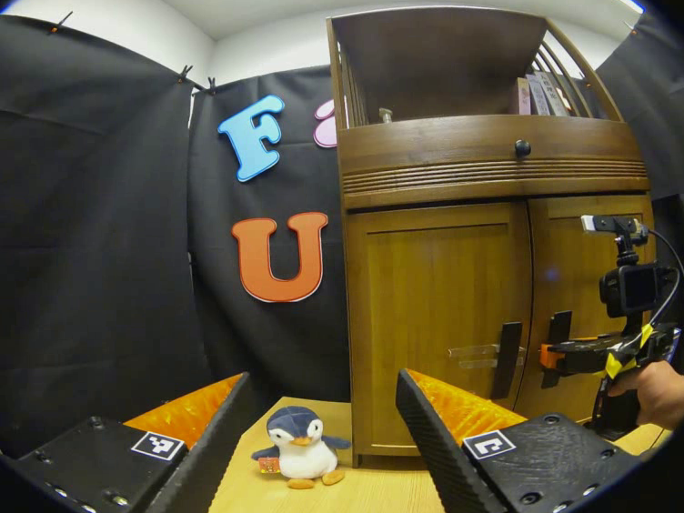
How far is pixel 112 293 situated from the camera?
1.821ft

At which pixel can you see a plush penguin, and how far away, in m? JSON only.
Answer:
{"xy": [301, 447], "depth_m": 0.383}

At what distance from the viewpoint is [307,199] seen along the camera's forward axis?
890mm

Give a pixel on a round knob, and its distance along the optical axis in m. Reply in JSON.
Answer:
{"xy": [522, 148], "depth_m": 0.338}

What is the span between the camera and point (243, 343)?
890 millimetres

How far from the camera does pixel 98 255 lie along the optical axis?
1.760 feet

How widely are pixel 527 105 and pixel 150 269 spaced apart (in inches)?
43.38

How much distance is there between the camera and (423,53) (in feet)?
2.017

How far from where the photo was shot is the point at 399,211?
40.0 cm

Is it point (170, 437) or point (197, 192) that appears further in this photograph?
point (197, 192)

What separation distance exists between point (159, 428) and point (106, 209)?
77.0cm

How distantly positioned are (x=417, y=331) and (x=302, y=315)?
1.756 feet

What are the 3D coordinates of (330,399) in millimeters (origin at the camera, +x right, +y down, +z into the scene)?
(-34, 552, 877)

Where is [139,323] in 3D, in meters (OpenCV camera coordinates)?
(-0.527, 0.206, 0.610)

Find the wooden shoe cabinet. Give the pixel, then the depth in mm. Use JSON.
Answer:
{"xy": [494, 182], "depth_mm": 359}

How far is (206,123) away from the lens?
91.7 centimetres

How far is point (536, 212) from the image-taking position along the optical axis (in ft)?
1.149

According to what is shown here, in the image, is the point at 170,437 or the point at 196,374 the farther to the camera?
the point at 196,374

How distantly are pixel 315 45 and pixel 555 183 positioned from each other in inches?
54.62
